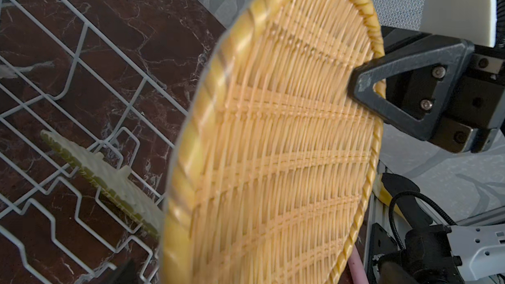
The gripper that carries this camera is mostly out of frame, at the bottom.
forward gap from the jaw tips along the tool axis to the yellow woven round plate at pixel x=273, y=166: 4.3 centimeters.
